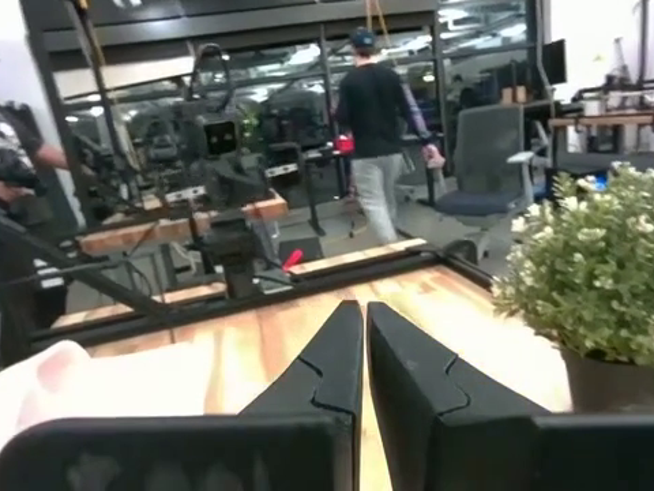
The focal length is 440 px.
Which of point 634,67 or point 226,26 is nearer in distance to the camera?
point 634,67

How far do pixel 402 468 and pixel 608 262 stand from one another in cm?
29.1

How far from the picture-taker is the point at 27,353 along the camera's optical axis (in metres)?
0.703

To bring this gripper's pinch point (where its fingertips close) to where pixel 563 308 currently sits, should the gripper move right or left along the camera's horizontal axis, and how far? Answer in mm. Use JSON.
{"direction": "right", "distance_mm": 155}

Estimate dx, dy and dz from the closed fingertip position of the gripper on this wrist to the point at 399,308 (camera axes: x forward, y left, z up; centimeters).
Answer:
(56.6, -10.0, -7.8)

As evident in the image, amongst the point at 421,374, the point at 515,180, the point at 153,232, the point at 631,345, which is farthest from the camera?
the point at 515,180

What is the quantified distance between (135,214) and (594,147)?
3.507 metres

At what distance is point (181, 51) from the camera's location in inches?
193.20

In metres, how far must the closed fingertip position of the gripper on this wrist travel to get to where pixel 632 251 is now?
0.274

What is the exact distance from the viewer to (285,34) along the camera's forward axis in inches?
185.72

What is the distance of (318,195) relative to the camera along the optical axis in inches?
210.18

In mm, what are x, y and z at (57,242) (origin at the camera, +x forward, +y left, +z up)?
(1759, 1067, 14)

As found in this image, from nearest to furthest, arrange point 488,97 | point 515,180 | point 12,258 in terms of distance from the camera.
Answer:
point 12,258, point 515,180, point 488,97

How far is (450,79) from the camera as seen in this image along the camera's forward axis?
4648 millimetres

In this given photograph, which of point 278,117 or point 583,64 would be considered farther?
point 278,117

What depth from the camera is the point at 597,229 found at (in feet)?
1.009

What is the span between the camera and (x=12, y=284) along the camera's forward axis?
68.0 cm

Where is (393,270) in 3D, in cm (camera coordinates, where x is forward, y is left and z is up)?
(81.9, -12.2, -4.6)

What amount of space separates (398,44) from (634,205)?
485.1 centimetres

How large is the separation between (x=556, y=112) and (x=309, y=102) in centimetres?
244.5

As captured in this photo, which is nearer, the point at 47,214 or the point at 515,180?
the point at 47,214

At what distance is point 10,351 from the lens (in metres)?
0.686

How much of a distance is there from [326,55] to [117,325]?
4.555 m

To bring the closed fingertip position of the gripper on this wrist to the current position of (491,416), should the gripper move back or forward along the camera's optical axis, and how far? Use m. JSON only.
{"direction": "back", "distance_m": 0.053}

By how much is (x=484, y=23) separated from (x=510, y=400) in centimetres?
523.3

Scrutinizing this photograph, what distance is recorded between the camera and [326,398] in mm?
61

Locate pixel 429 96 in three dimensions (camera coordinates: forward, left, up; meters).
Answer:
(4.730, -1.106, 1.601)
